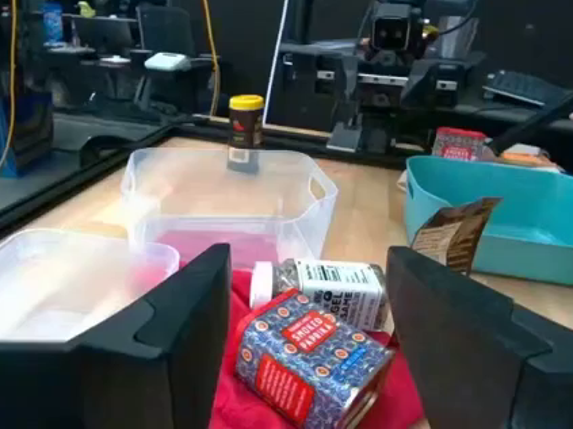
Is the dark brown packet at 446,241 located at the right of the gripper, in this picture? yes
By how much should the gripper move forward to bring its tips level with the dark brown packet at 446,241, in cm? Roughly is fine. About 19 centimeters, forward only.
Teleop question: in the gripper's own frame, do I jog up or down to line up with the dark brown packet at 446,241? The gripper should go down.
